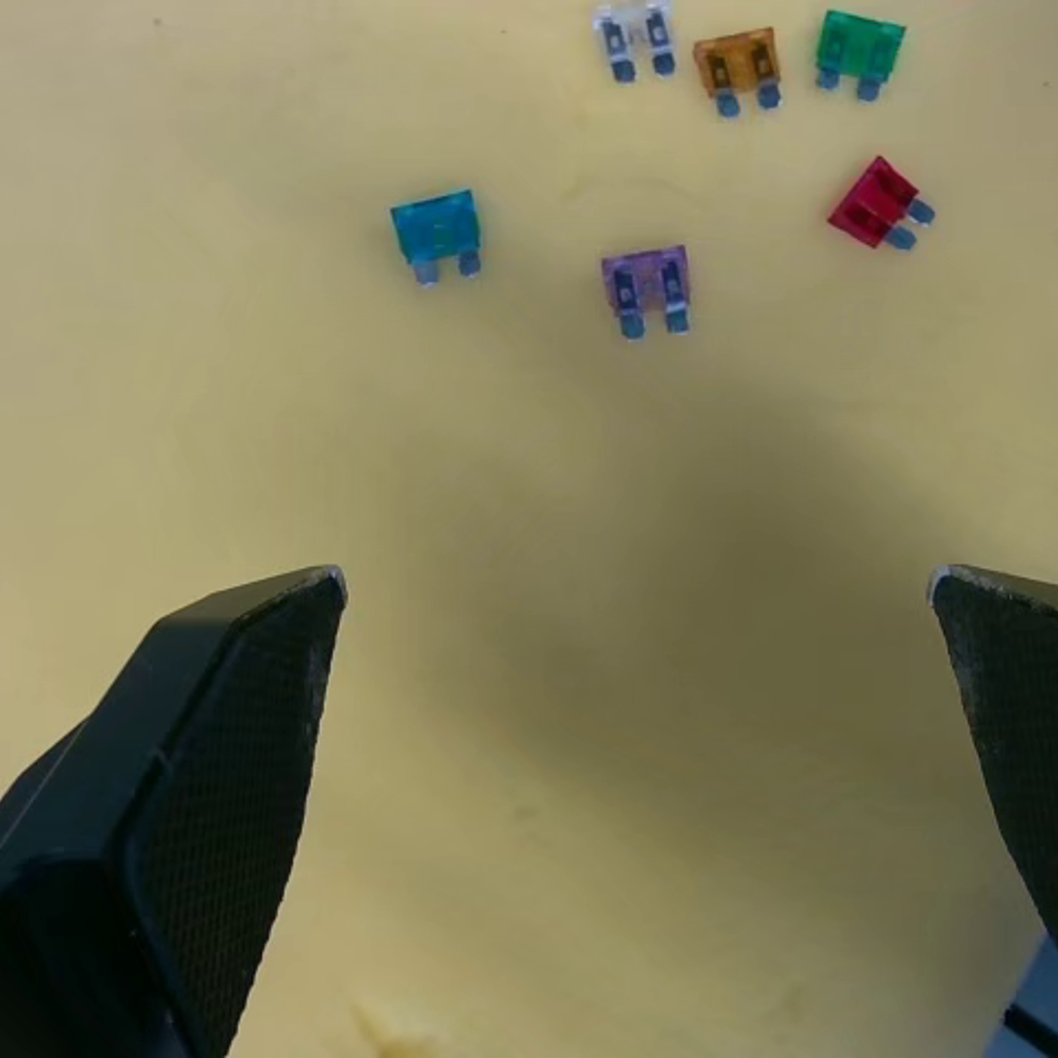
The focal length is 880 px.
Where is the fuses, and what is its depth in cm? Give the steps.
Pixel: (646, 285)
Opposite edges: (609, 297), (688, 288)
Apparent size = sqrt((688 - 609)^2 + (297 - 288)^2) = 80 px
Physical size ≈ 1.7 cm
Distance from the camera = focal length * physical size / apparent size = 880 * 1.7 / 80 = 18.7 cm
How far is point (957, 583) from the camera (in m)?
0.100
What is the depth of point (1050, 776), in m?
0.080
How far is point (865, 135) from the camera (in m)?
0.199
